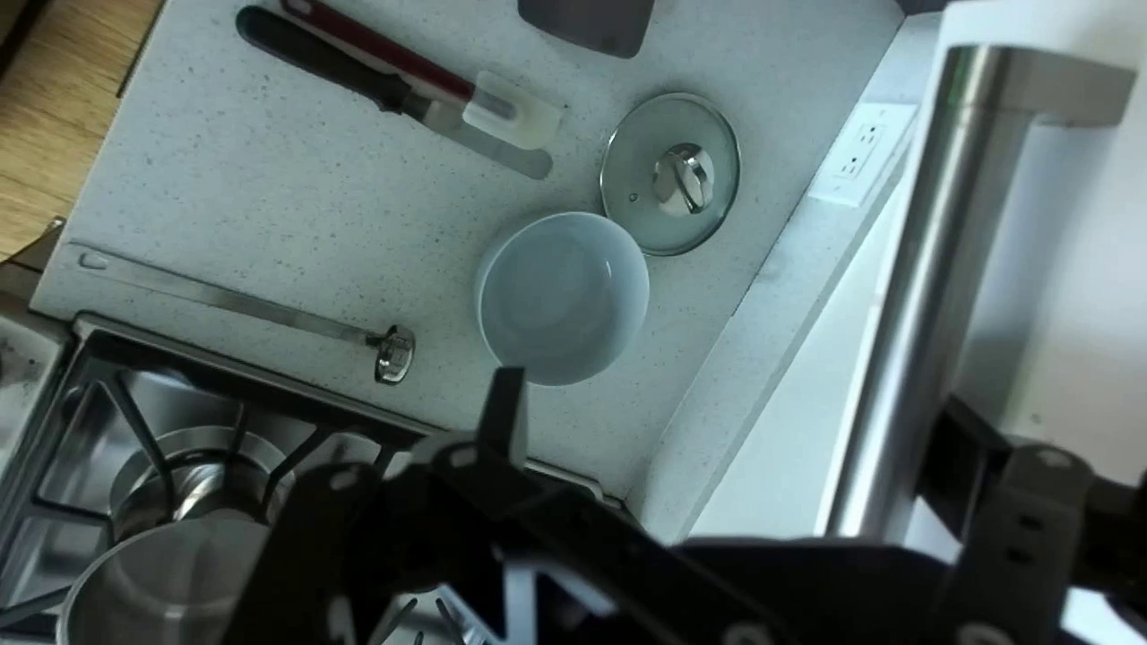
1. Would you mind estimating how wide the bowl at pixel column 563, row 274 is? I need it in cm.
17.5 cm
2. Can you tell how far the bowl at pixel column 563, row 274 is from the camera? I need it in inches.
26.6 in
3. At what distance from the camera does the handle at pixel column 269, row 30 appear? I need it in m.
0.499 m
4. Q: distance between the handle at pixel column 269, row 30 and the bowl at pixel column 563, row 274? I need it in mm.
330 mm
